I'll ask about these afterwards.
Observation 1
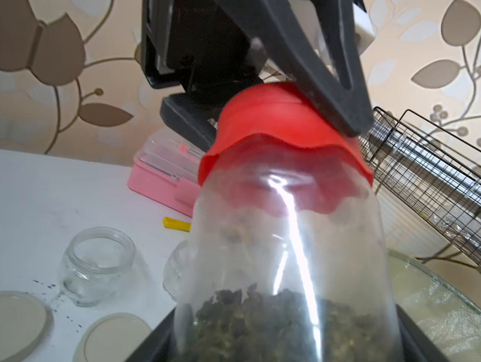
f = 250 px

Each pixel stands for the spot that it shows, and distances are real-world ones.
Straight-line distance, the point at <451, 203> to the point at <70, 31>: 83.1 cm.
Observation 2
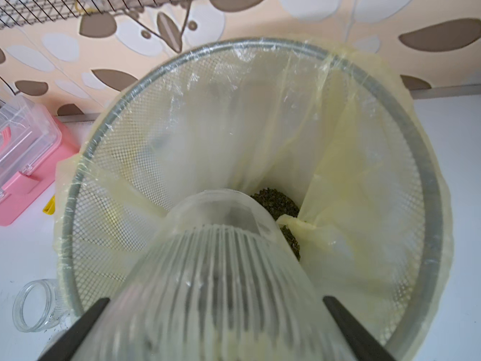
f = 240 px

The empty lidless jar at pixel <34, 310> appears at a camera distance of 40.7 cm.
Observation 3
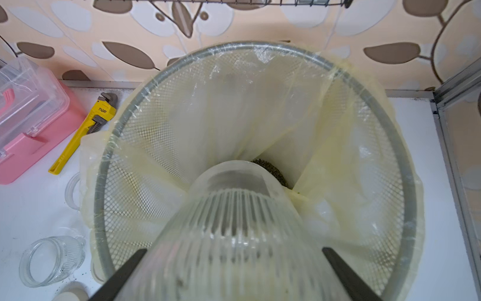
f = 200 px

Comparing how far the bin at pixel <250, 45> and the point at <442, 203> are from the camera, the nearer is the bin at pixel <250, 45>.
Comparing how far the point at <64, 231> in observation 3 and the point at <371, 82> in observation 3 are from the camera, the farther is the point at <64, 231> in observation 3.
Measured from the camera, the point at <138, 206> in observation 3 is 20.5 cm away.
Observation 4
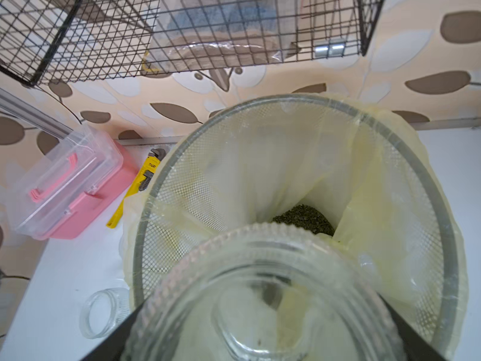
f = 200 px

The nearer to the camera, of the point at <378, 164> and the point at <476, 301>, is the point at <378, 164>.
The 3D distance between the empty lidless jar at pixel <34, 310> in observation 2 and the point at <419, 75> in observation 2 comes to 79.8 cm.
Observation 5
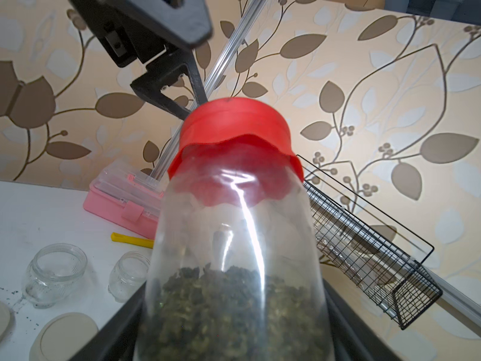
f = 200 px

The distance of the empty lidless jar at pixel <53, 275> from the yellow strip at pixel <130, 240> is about 25.5 cm.
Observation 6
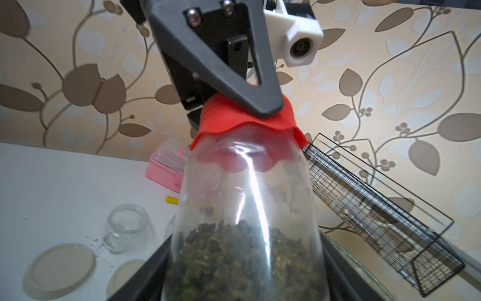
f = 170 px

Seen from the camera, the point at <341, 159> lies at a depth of 56.3 cm.
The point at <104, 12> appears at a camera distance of 47.9 cm.
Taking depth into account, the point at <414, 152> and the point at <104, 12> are 95.0 cm apart.
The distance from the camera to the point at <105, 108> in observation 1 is 70.9 cm.
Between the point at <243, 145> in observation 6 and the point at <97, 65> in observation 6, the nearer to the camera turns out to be the point at <243, 145> in observation 6.
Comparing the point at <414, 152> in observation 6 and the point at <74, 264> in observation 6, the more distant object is the point at <414, 152> in observation 6.
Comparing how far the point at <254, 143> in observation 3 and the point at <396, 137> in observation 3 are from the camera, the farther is the point at <254, 143> in observation 3.
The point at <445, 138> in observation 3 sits 45.8 cm from the camera.
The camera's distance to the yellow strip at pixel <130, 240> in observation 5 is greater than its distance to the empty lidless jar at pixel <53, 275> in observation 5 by 25.4 cm.
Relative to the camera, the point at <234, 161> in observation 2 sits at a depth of 33.5 cm.
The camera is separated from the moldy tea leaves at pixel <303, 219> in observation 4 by 41.2 cm.
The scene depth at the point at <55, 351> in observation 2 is 7.1 cm.
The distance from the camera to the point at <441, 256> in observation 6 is 37.6 cm.
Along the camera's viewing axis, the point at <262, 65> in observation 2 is 22.3 cm out.
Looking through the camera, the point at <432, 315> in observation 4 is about 11.8 cm away.
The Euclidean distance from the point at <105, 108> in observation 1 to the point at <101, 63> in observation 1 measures 10.8 cm.
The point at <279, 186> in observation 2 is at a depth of 40.9 cm.
